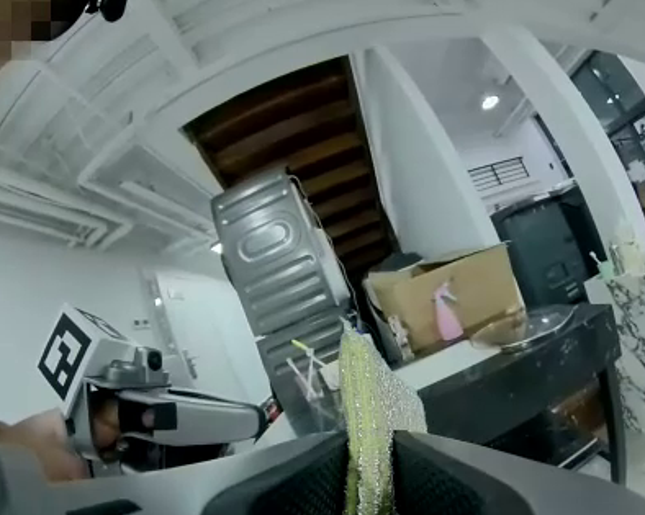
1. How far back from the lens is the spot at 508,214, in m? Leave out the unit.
1.22
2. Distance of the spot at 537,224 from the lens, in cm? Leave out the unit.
116
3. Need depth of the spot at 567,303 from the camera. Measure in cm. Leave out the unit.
100
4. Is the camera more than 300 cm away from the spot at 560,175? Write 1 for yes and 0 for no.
1
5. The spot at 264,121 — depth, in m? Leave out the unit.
1.91
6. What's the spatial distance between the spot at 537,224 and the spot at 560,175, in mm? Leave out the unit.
6828
